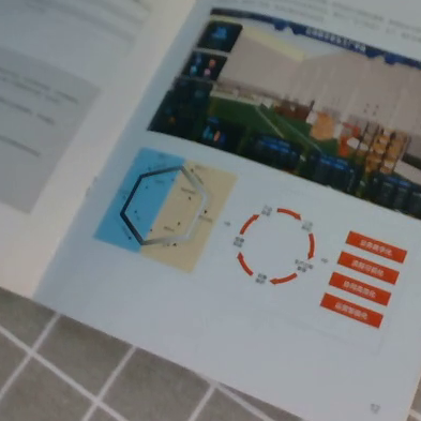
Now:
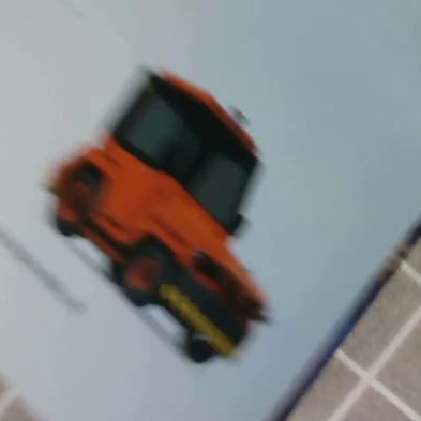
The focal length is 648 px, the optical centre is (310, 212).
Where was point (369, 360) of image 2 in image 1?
out of view
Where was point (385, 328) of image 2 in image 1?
out of view
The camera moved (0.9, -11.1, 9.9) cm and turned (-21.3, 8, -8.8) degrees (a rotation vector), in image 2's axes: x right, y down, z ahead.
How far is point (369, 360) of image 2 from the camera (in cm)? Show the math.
In image 1: out of view, so can't triangulate
Depth by eye ≈ 24.1 cm
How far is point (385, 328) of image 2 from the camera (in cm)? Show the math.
In image 1: out of view, so can't triangulate
Depth by eye ≈ 24.1 cm
